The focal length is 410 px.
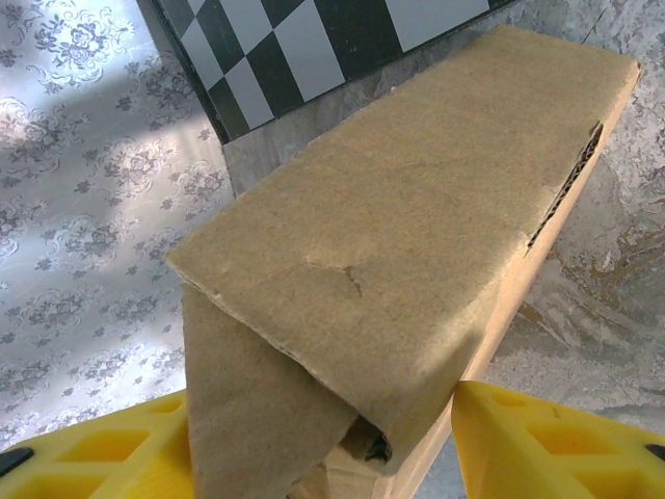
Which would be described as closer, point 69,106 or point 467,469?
point 467,469

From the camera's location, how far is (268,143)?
36.9 cm

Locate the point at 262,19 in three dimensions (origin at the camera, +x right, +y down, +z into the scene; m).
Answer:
(-0.038, -0.123, 0.215)

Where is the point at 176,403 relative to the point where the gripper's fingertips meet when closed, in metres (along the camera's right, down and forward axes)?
(-0.033, -0.004, -0.011)

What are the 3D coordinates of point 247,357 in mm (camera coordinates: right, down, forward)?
(-14, 18, 67)

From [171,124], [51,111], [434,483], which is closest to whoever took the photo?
[51,111]

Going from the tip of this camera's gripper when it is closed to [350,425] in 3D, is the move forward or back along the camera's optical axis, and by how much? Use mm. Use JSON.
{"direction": "back", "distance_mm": 33}

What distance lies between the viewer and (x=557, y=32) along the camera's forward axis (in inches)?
5.99

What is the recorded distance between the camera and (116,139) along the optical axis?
0.37 meters

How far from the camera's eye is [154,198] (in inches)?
16.99

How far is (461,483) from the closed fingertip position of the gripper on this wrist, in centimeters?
43.5

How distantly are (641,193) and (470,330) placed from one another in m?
0.14

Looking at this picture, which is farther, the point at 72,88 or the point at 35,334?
the point at 35,334

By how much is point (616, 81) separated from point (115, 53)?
1.197ft

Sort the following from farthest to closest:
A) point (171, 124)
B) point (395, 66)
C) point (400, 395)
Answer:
point (171, 124) → point (395, 66) → point (400, 395)

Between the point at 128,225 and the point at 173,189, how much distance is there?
59mm

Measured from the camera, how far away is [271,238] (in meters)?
0.08

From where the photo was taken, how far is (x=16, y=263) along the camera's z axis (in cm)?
36.7

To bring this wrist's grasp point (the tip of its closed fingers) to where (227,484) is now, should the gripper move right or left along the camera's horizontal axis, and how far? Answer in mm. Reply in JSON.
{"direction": "left", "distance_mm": 17}

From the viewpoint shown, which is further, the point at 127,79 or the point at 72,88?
the point at 127,79

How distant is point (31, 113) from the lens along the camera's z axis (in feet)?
1.04

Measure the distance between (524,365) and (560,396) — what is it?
1.06 inches

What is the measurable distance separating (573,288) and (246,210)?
0.19 metres

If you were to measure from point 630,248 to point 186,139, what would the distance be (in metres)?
0.40

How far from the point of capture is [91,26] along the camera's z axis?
1.043ft

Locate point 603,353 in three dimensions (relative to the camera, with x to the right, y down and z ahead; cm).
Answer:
(14.3, 5.5, 21.3)

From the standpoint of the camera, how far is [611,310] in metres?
0.20
